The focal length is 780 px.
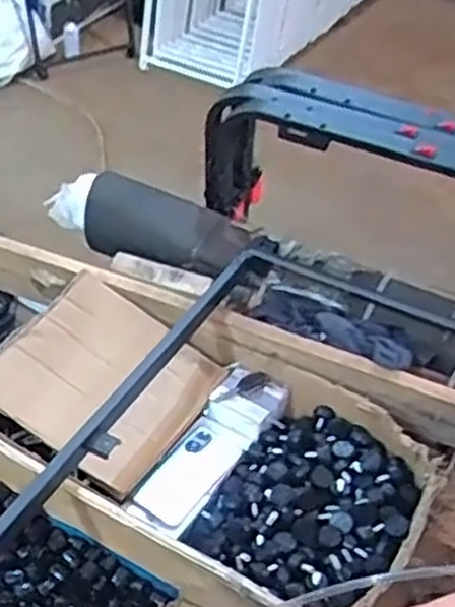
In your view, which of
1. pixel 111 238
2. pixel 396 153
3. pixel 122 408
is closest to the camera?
pixel 122 408

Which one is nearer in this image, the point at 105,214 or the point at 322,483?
the point at 322,483

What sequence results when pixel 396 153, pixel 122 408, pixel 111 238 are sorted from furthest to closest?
pixel 111 238 > pixel 396 153 > pixel 122 408

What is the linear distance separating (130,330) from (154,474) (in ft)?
0.727

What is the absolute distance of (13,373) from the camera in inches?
40.19

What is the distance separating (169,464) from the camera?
995mm

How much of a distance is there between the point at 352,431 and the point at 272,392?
0.119m

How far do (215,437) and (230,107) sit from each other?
47.2 centimetres

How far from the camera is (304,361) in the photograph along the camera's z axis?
1067 mm

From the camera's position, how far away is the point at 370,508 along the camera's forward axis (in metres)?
0.928

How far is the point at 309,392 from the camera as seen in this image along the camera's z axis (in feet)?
3.531

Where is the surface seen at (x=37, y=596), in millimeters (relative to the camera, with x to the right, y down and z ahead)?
(-215, 330, 834)

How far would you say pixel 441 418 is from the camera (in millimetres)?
1046

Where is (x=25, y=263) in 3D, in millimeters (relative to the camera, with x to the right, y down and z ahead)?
(-303, -59, 1181)

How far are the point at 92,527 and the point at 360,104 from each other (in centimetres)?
66.1

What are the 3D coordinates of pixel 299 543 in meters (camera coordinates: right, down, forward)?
(0.085, 0.278, 0.895)

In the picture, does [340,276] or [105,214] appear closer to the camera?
[340,276]

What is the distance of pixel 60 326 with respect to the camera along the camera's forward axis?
1.086 m

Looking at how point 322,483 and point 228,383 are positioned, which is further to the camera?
point 228,383

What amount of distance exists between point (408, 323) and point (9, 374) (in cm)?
52.9

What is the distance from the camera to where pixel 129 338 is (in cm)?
109.2

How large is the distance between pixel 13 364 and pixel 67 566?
0.300 meters

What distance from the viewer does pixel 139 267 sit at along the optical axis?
1258 mm
